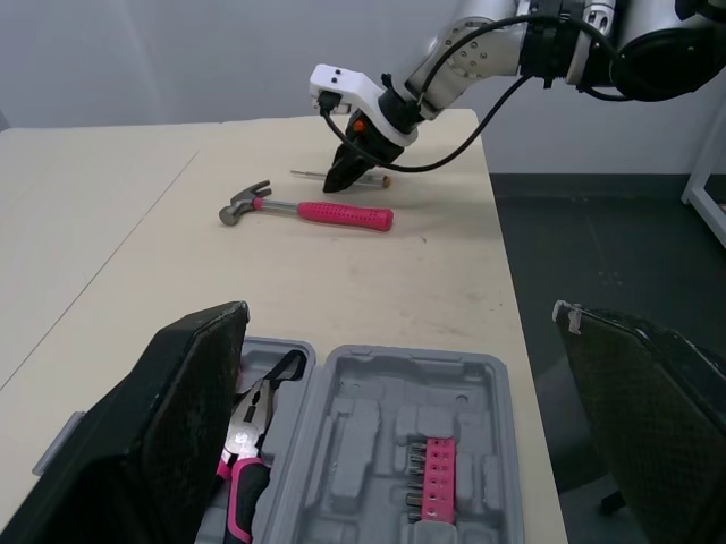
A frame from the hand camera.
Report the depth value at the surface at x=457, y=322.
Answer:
approx. 0.350 metres
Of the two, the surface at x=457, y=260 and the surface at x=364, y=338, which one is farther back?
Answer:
the surface at x=457, y=260
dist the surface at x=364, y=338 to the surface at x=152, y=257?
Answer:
approx. 0.247 metres
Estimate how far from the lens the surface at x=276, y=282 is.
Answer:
approx. 0.403 metres
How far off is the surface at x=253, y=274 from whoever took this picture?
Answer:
approx. 0.414 metres
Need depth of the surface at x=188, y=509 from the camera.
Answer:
approx. 0.068 metres
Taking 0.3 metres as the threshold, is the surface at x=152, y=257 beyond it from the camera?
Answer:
yep
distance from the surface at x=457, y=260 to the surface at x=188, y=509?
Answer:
approx. 0.361 metres
